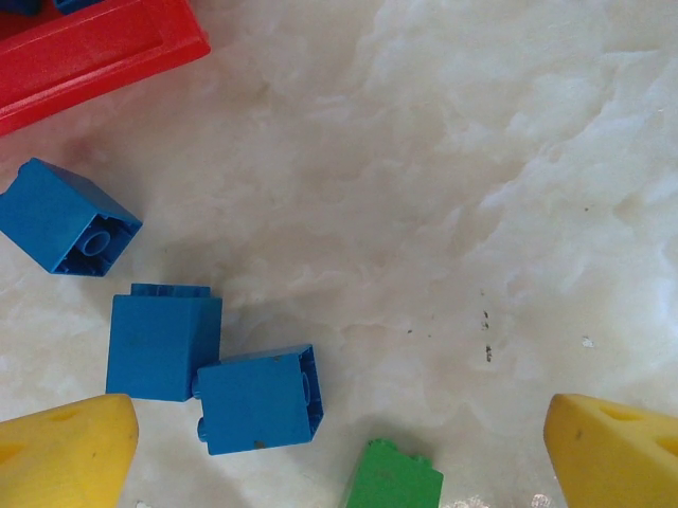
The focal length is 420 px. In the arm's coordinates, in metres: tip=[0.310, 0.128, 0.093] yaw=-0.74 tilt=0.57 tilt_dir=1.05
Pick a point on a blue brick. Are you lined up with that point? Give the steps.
Blue brick: at (262, 402)
Going straight down, the gripper lands at: (366, 361)
Error right in the picture ~ -0.035 m
Error up in the picture ~ -0.010 m
Picture right, in the arm's axes = (cos(yaw), sin(yaw)) = (cos(-0.74), sin(-0.74)) = (0.738, -0.674)
Picture up, in the arm's axes = (-sin(yaw), cos(yaw)) = (0.674, 0.738)
Move = error right * picture right + error up * picture up = -0.035 * (0.738, -0.674) + (-0.010) * (0.674, 0.738) = (-0.033, 0.016) m
New position = tip + move = (0.310, 0.128) + (-0.033, 0.016) = (0.277, 0.144) m
Distance to move = sqrt((-0.033)**2 + 0.016**2) = 0.037 m
Lined up (within 0.02 m)? 0.037 >= 0.02, so no
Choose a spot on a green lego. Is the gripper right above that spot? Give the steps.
Green lego: at (392, 478)
Going straight down, the gripper lands at: (366, 361)
Error right in the picture ~ 0.012 m
Error up in the picture ~ -0.041 m
Picture right, in the arm's axes = (cos(yaw), sin(yaw)) = (cos(-0.74), sin(-0.74)) = (0.738, -0.674)
Picture up, in the arm's axes = (-sin(yaw), cos(yaw)) = (0.674, 0.738)
Move = error right * picture right + error up * picture up = 0.012 * (0.738, -0.674) + (-0.041) * (0.674, 0.738) = (-0.019, -0.038) m
New position = tip + move = (0.310, 0.128) + (-0.019, -0.038) = (0.291, 0.090) m
Distance to move = sqrt((-0.019)**2 + (-0.038)**2) = 0.042 m
Lined up (within 0.02 m)? 0.042 >= 0.02, so no
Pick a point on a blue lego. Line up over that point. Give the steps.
Blue lego: at (57, 216)
Going straight down, the gripper lands at: (366, 361)
Error right in the picture ~ -0.119 m
Error up in the picture ~ 0.059 m
Picture right, in the arm's axes = (cos(yaw), sin(yaw)) = (cos(-0.74), sin(-0.74)) = (0.738, -0.674)
Picture up, in the arm's axes = (-sin(yaw), cos(yaw)) = (0.674, 0.738)
Move = error right * picture right + error up * picture up = -0.119 * (0.738, -0.674) + 0.059 * (0.674, 0.738) = (-0.048, 0.124) m
New position = tip + move = (0.310, 0.128) + (-0.048, 0.124) = (0.262, 0.252) m
Distance to move = sqrt((-0.048)**2 + 0.124**2) = 0.133 m
Lined up before the move (within 0.02 m)? 0.133 >= 0.02, so no
